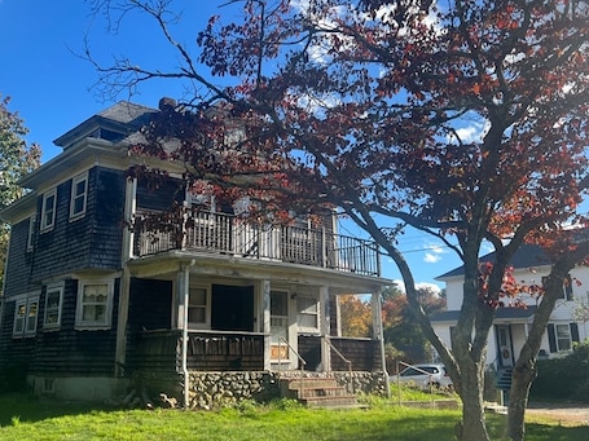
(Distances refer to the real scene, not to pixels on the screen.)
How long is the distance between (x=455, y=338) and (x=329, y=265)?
13994 mm

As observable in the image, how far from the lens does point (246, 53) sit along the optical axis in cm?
728

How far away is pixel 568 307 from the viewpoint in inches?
1345

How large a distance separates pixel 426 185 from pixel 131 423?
8.18 m

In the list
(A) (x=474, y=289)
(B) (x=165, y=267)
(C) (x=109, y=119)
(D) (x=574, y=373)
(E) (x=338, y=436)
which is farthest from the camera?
(D) (x=574, y=373)

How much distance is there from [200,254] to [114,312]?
333 cm

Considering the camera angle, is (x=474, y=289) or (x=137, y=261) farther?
(x=137, y=261)

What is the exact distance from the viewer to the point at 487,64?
21.7ft

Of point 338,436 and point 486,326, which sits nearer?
point 486,326

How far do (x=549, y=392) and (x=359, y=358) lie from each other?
45.2 feet

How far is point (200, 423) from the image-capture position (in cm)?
1209

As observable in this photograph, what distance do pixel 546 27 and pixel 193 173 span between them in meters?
4.32

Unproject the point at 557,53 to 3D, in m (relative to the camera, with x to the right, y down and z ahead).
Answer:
(2.62, -1.68, 6.46)

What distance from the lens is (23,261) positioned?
75.9 feet

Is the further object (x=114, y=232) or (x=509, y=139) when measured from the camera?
(x=114, y=232)

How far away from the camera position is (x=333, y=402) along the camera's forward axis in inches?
624

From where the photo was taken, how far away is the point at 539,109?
6.69 metres

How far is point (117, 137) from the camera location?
2027 cm

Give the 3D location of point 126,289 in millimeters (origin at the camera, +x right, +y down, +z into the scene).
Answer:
(-4622, 1884, 17135)

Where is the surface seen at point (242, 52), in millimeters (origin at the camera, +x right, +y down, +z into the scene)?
(-605, -1970, 7278)

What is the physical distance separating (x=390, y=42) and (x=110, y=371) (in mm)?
12837

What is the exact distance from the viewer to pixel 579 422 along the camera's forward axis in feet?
52.7

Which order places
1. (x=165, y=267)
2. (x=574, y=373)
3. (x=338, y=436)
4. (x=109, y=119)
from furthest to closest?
1. (x=574, y=373)
2. (x=109, y=119)
3. (x=165, y=267)
4. (x=338, y=436)
